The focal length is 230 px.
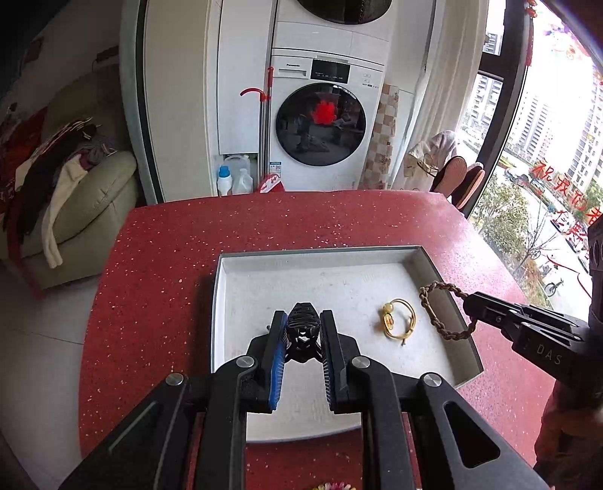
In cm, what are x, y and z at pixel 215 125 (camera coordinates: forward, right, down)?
(101.1, -46.4, -69.3)

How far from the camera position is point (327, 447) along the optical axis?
0.17 m

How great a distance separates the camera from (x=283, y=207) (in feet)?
1.36

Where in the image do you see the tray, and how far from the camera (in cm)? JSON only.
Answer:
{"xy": [218, 301], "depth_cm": 24.3}

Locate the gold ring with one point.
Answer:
(397, 320)

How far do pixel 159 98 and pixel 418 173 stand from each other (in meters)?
1.21

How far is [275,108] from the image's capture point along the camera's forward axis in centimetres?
99.2

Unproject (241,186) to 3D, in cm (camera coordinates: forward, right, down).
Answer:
(113.0, -32.5, -36.8)

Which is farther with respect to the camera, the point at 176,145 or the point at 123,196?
the point at 176,145

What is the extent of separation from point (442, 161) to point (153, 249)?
3.685 ft

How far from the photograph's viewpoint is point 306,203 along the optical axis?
16.93 inches

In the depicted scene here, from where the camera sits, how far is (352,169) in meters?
1.35

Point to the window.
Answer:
[546, 158]

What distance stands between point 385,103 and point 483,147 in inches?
24.15

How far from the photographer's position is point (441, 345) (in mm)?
248

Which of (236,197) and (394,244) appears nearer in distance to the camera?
(394,244)

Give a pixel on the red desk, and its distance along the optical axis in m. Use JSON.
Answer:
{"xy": [158, 264], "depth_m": 0.297}

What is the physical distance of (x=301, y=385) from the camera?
208 mm

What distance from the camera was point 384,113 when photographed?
44.48 inches

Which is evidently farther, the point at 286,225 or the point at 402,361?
the point at 286,225

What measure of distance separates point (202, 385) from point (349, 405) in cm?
4.9
